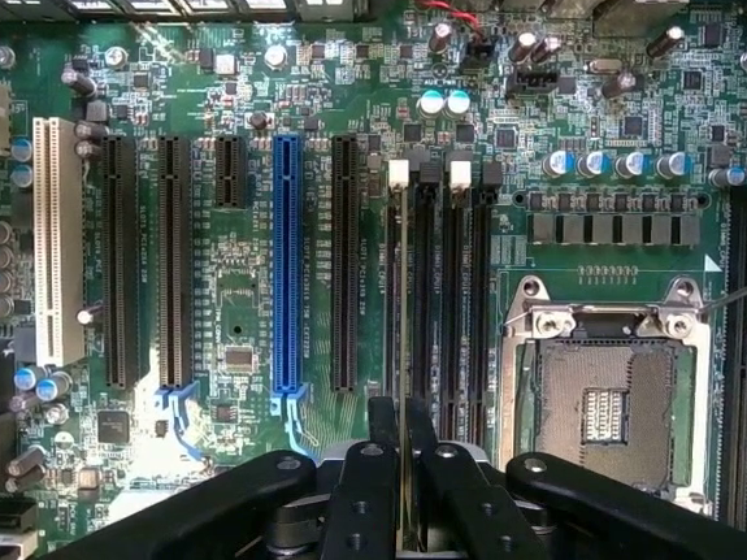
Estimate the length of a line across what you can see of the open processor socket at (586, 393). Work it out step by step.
Actual size ≈ 7.7 cm
Edge pixels: (500, 392), (708, 395)
Size in pixels = √((708 - 500)² + (395 - 392)²) = 208 px
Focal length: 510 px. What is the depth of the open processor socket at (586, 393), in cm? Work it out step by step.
Depth = focal length · actual size / size in pixels = 510 · 7.7 / 208 = 18.9 cm
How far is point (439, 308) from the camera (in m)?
0.19
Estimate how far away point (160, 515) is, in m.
0.08
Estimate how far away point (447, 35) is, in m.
0.17
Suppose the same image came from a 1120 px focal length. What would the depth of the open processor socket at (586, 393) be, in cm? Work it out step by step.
Depth = focal length · actual size / size in pixels = 1120 · 7.7 / 208 = 41.5 cm
